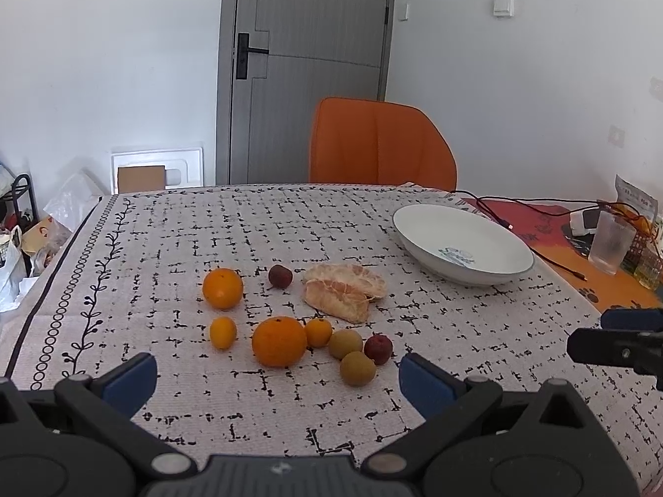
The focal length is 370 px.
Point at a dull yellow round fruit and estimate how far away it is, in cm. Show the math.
Location: (345, 341)
Endpoints: (329, 349), (360, 336)
Size in pixels = √((360 - 329)² + (349 - 336)²) = 34 px
Real size ≈ 2.7 cm
Distance = focal length × real size / size in pixels = 370 × 2.7 / 34 = 29.4 cm
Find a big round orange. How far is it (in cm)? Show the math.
Location: (279, 339)
Endpoints: (251, 342), (306, 342)
Size in pixels = 306 - 251 = 55 px
Real size ≈ 4.2 cm
Distance = focal length × real size / size in pixels = 370 × 4.2 / 55 = 28.3 cm
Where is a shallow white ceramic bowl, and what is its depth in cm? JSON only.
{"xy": [461, 245], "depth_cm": 49.0}
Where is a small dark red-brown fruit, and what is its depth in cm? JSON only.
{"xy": [378, 348], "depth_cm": 28.6}
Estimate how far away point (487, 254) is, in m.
0.47
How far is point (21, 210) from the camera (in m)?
1.56
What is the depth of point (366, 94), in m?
1.77
